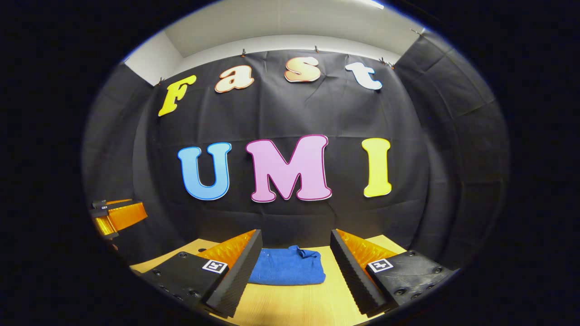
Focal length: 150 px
1. Depth of the spot at x=256, y=124 from the viewer (cm)? Roughly is fine.
64 cm
2. Work out how far the spot at x=256, y=124 is from the spot at x=282, y=250. Measure in cm. Roughly is fine.
72 cm
3. how far away is the spot at x=178, y=164 from the spot at x=265, y=191
Measure in cm. Roughly is fine.
53 cm
4. how far away is the spot at x=302, y=105 from the spot at x=186, y=136
Measure in cm. Roughly is fine.
64 cm
5. Find the depth of the spot at x=282, y=250. Measure in cm. Roughly is fine.
63 cm
6. Compute the depth of the spot at x=178, y=164 in camera coordinates. Measure in cm. Roughly is fine.
63 cm
7. How far into the scene is the spot at x=314, y=165, counting from the camera (cm)? Roughly is fine.
60 cm
